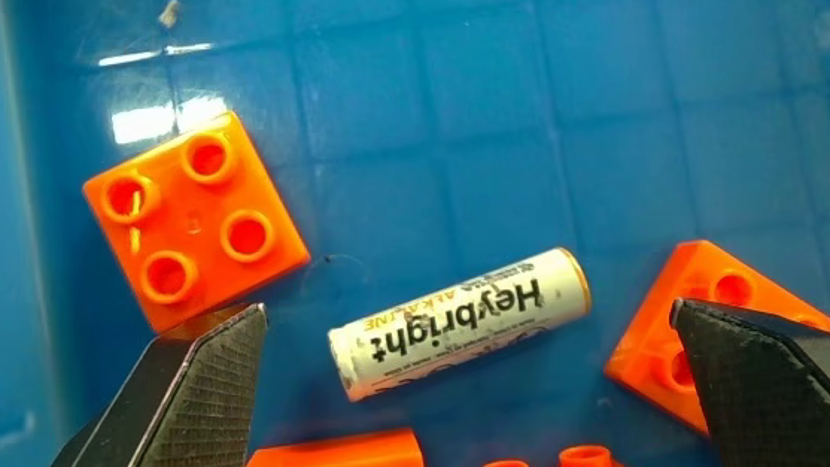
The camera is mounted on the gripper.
(1) If a cursor that belongs on the orange brick at x=195, y=223 sat on the battery at x=490, y=312 instead, which way would it be off, right or left?
[a] right [b] left
Solution: [a] right
(2) To move the view from the battery at x=490, y=312 over to the orange brick at x=195, y=223, should the frame pan right or left?
[a] right [b] left
Solution: [b] left
